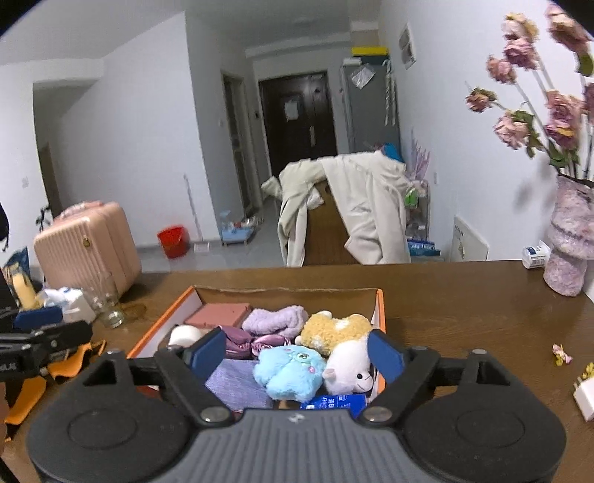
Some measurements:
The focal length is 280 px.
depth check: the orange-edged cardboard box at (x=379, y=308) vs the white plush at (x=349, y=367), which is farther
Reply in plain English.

Probably the orange-edged cardboard box.

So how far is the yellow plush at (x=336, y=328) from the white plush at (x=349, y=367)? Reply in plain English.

0.06 meters

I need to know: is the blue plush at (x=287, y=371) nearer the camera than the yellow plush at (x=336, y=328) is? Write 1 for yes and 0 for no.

1

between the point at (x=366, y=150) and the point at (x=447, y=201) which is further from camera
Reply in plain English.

The point at (x=366, y=150) is more distant.

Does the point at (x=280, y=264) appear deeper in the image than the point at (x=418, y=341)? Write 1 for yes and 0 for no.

1

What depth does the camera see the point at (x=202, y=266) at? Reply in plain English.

Around 2.55 meters.

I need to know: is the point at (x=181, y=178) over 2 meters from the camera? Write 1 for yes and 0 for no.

1

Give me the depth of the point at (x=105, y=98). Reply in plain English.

Depth: 2.21 meters.

